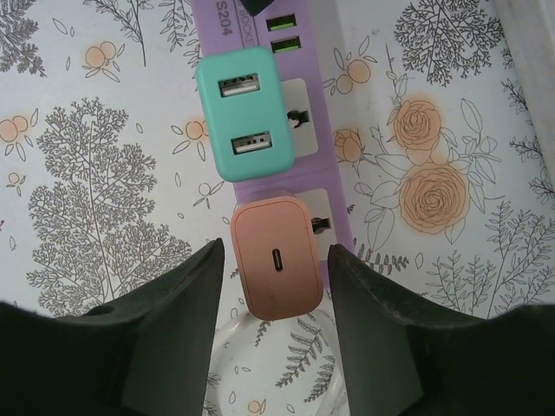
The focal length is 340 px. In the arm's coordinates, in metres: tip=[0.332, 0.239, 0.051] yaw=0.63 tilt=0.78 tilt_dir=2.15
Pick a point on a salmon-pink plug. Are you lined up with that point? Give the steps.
Salmon-pink plug: pixel (275, 260)
Spot straight below the gripper: (275, 250)
Error right in the image ~ -0.001 m
Error up in the image ~ 0.003 m
Image right, in the arm's axes = (cos(yaw), sin(yaw)) = (cos(0.63), sin(0.63)) = (0.808, 0.589)
Image up, in the arm's axes = (-sin(yaw), cos(yaw)) = (-0.589, 0.808)
Move = error right * image right + error up * image up = -0.001 * (0.808, 0.589) + 0.003 * (-0.589, 0.808) = (-0.003, 0.002) m
Goal = tip + move = (0.332, 0.239) + (-0.003, 0.002) = (0.329, 0.241) m
Distance to move = sqrt((-0.003)**2 + 0.002**2) = 0.004 m
Lined up (within 0.02 m)? 0.004 < 0.02, so yes
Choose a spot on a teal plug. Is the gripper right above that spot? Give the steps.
Teal plug: pixel (247, 113)
Spot straight below the gripper: (275, 250)
Error right in the image ~ -0.010 m
Error up in the image ~ 0.051 m
Image right, in the arm's axes = (cos(yaw), sin(yaw)) = (cos(0.63), sin(0.63)) = (0.808, 0.589)
Image up, in the arm's axes = (-sin(yaw), cos(yaw)) = (-0.589, 0.808)
Move = error right * image right + error up * image up = -0.010 * (0.808, 0.589) + 0.051 * (-0.589, 0.808) = (-0.038, 0.035) m
Goal = tip + move = (0.332, 0.239) + (-0.038, 0.035) = (0.294, 0.274) m
Distance to move = sqrt((-0.038)**2 + 0.035**2) = 0.052 m
Lined up (within 0.02 m)? 0.052 >= 0.02, so no
